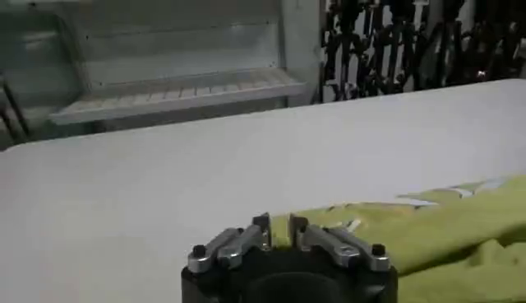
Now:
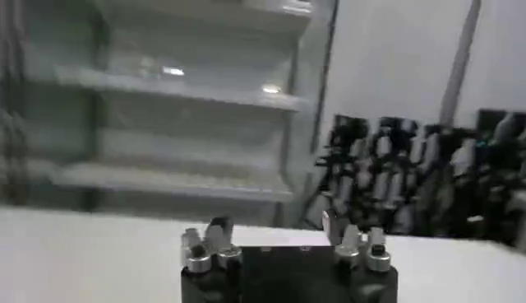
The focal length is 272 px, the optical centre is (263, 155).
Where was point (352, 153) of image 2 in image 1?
[355, 30]
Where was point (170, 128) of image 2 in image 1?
[154, 46]
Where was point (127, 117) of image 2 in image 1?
[103, 42]
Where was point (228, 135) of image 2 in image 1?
[218, 40]
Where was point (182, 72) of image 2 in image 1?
out of view
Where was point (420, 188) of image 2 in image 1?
[424, 56]
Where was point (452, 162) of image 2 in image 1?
[457, 19]
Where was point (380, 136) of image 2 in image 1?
[381, 5]
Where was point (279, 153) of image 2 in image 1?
[275, 49]
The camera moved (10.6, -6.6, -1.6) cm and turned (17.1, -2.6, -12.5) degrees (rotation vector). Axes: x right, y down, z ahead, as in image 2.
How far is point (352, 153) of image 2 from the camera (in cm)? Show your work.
In image 1: (355, 30)
Lens distortion: small
Without the rotation = (355, 30) rotated by (-17.1, 2.6, 12.5) degrees = (377, 139)
Shift in x = 377 − 352 = 25 px
Pixels from centre = 377 − 263 = 114 px
Depth = (focal length × move right − pixels from centre × move ahead) / shift = (272 × 10.6 − 114 × (-1.6)) / 25 = (2883.2 − (-182.4)) / 25 = 3065.6 / 25 = 122.6 cm
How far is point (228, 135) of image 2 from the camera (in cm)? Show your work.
In image 1: (218, 40)
Lens distortion: small
Without the rotation = (218, 40) rotated by (-17.1, 2.6, 12.5) degrees = (249, 122)
Shift in x = 249 − 228 = 21 px
Pixels from centre = 249 − 263 = -14 px
Depth = (focal length × move right − pixels from centre × move ahead) / shift = (272 × 10.6 − (-14) × (-1.6)) / 21 = (2883.2 − 22.4) / 21 = 2860.8 / 21 = 136.2 cm
